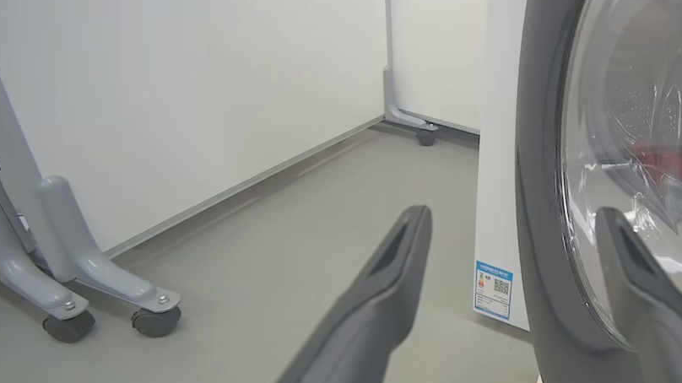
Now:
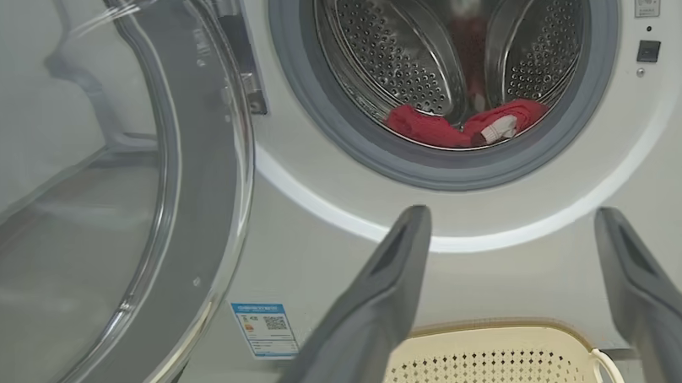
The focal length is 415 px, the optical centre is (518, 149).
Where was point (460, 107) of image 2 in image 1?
[680, 148]
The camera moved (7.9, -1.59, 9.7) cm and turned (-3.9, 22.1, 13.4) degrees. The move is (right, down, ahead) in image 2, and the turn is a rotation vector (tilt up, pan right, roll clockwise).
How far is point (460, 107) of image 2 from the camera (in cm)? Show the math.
In image 1: (680, 148)
Lens distortion: small
Without the rotation = (680, 148) rotated by (3.9, -22.1, -13.4) degrees = (507, 104)
Disparity in x = 507 − 460 = 47 px
Pixels from centre = 507 − 518 = -11 px
Depth = (focal length × move right − pixels from centre × move ahead) ÷ disparity = (415 × 7.9 − (-11) × 9.7) ÷ 47 = (3278.5 − (-106.7)) ÷ 47 = 3385.2 ÷ 47 = 72.0 cm
